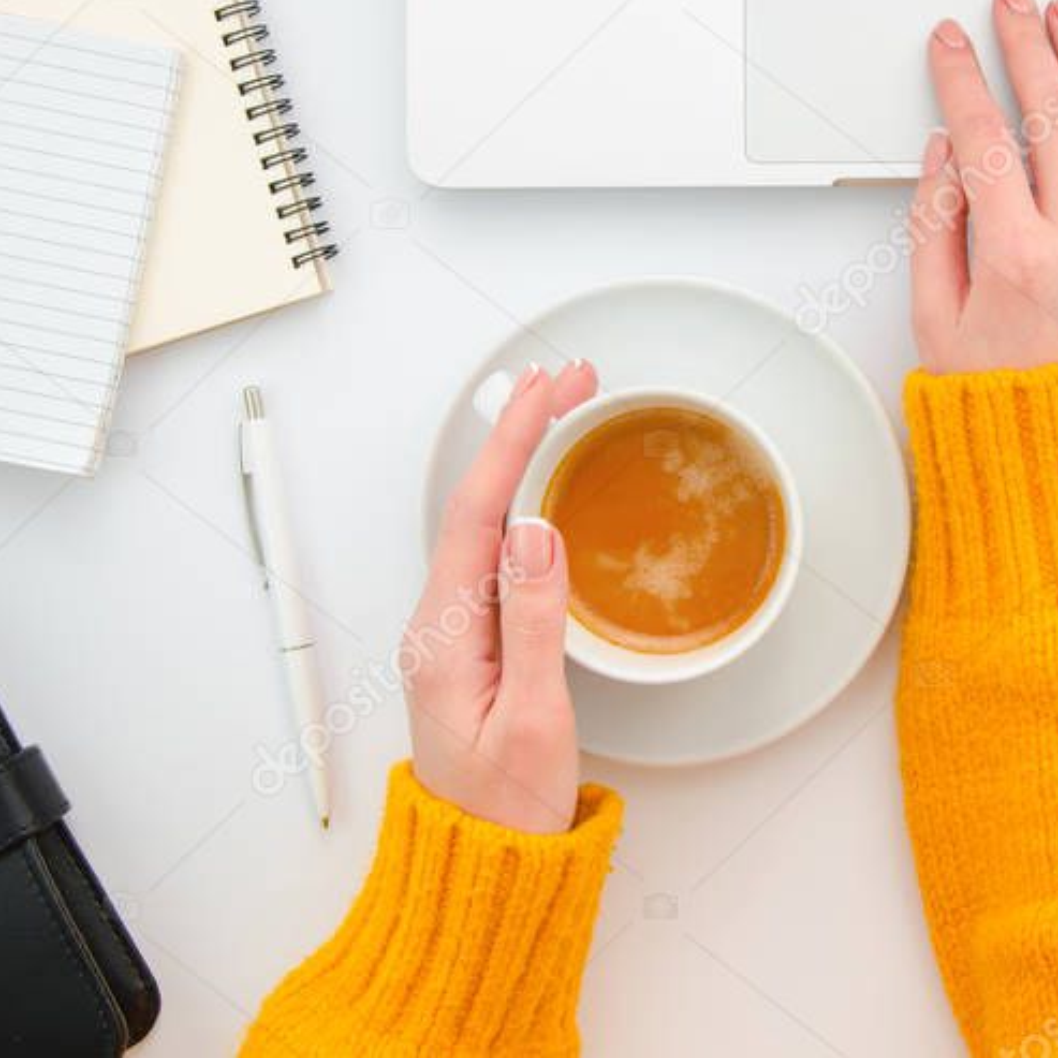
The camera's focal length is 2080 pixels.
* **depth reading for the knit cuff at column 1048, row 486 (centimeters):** 67.1
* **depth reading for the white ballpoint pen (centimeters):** 68.5
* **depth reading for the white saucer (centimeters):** 67.2
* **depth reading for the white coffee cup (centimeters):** 64.0
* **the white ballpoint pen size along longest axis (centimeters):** 14.7
